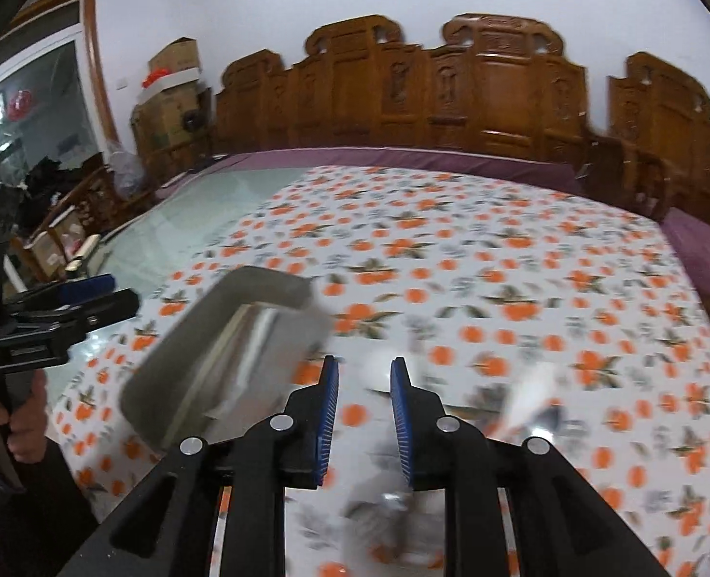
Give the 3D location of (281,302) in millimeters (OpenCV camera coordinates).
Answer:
(-82, 15, 326)

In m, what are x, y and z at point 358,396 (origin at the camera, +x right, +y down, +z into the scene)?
(0.002, 0.090, 0.239)

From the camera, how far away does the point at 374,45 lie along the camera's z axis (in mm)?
1014

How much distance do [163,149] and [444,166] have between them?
5.394 ft

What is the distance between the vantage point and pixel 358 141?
1.274 metres

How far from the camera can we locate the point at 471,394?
8.78 inches

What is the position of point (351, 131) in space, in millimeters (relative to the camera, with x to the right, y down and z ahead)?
(-23, -743, 1273)

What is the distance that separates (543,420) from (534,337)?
90 millimetres

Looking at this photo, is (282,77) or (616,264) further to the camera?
(282,77)

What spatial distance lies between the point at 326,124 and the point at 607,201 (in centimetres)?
126.0

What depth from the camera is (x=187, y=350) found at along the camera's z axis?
0.272m

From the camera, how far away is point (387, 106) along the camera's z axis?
114.0 centimetres

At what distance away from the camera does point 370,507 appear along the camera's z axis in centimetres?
16.6

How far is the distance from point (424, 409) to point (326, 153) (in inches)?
51.59

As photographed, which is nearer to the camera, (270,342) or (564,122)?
(270,342)

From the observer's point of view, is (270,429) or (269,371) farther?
(269,371)

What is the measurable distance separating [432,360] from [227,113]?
1.994 meters

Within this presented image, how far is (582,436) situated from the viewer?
0.166m

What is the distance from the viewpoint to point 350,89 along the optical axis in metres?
1.176

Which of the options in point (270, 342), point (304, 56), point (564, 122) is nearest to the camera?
point (270, 342)

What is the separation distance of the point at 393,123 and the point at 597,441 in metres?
1.322

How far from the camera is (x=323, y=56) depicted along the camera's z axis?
1.143m

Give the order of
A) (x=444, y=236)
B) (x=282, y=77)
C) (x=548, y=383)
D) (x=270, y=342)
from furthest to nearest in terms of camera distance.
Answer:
(x=282, y=77)
(x=444, y=236)
(x=270, y=342)
(x=548, y=383)
